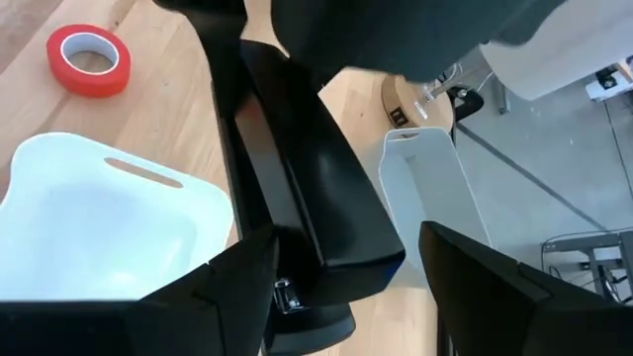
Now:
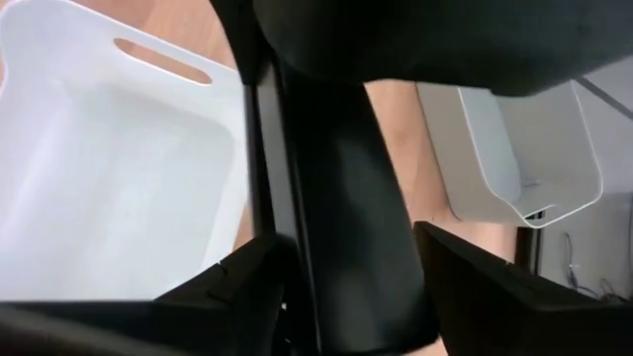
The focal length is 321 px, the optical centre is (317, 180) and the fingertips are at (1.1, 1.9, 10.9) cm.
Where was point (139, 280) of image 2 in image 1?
out of view
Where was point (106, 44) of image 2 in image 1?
[97, 161]
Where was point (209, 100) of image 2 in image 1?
[178, 199]
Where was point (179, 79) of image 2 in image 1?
[153, 184]
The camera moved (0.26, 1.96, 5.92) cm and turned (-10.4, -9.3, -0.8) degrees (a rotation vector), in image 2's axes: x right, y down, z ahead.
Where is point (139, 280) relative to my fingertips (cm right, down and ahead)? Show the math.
Match in image 1: out of view, so can't triangulate
Depth by eye ≈ 22.2 cm
Right of the camera = (x - centre x) · depth / focal length = (139 - 317) · 22.2 / 321 = -12.3 cm
Down from the camera = (y - centre y) · depth / focal length = (280 - 180) · 22.2 / 321 = 6.9 cm
Offset = (right, down, depth) - fingertips = (-12.3, 6.9, 22.2) - (1.1, 1.9, 10.9) = (-13.4, 5.0, 11.3) cm
If I closed now, would that point be between the fingertips? no
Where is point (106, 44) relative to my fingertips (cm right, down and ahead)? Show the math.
Match in image 1: (97, 161)
Lens distortion: small
Without the rotation = (97, 161) rotated by (10.4, 9.3, 0.8) degrees = (163, 103)
Shift in y = 103 - 44 = 59 px
Pixels from centre = 103 - 180 = -77 px
Depth = (focal length · move down - pixels from centre · move ahead) / shift = (321 · 1.96 - (-77) · 5.92) / 59 = (629.16 - (-455.84)) / 59 = 1085 / 59 = 18.4 cm
Right of the camera ≈ -12.3 cm
Down from the camera ≈ -7.8 cm
Offset = (right, down, depth) - fingertips = (-12.3, -7.8, 18.4) - (1.1, 1.9, 10.9) = (-13.4, -9.7, 7.5) cm
If I closed now, would that point be between the fingertips? no
